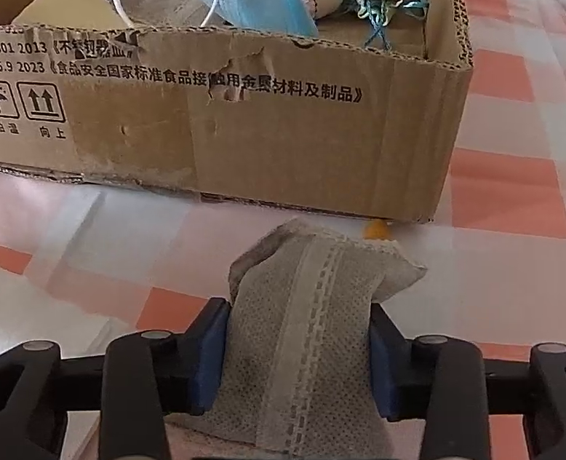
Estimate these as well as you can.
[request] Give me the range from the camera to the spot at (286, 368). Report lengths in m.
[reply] Estimated at 0.129 m.
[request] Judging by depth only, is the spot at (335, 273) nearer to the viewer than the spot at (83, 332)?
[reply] Yes
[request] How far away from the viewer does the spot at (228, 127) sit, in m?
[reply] 0.196 m from the camera.
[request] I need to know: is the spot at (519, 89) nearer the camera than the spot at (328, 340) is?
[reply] No
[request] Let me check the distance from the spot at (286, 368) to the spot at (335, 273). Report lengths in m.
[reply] Close to 0.028 m.
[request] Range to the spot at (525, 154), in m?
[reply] The spot at (525, 154) sits about 0.255 m away.
